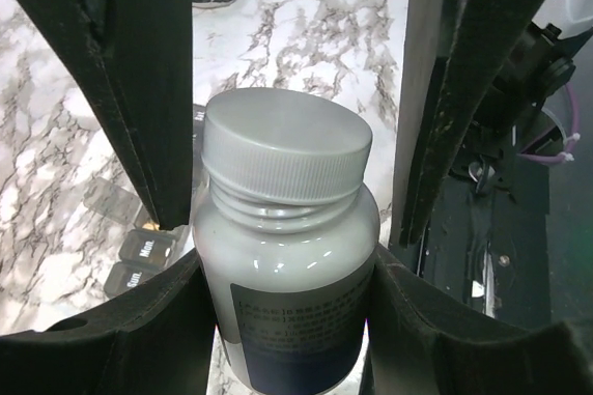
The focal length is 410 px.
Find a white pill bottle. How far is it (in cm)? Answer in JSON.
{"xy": [285, 217], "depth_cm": 8.8}
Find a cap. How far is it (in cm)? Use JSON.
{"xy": [281, 146], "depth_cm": 7.9}
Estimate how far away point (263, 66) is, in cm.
47.4
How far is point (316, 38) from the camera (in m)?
0.511
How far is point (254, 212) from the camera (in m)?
0.088
